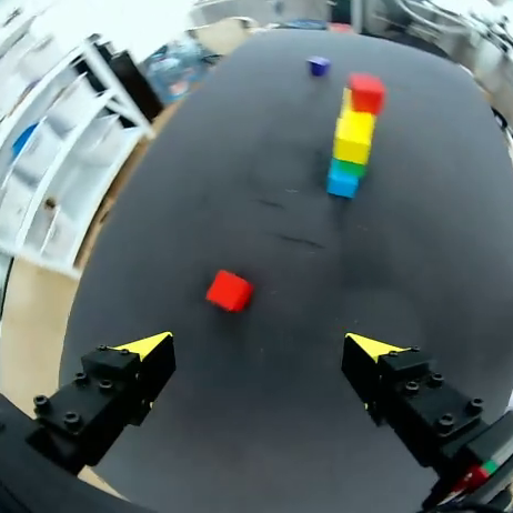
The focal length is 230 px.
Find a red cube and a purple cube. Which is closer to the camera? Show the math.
Red cube: at (230, 291), depth ≈ 21.8 cm
Purple cube: at (319, 63), depth ≈ 31.8 cm
Depths: 21.8 < 31.8
Closer: red cube
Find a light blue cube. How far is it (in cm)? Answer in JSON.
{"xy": [341, 184], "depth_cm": 23.7}
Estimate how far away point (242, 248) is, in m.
0.261
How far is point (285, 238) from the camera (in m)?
0.254
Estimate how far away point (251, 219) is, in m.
0.270
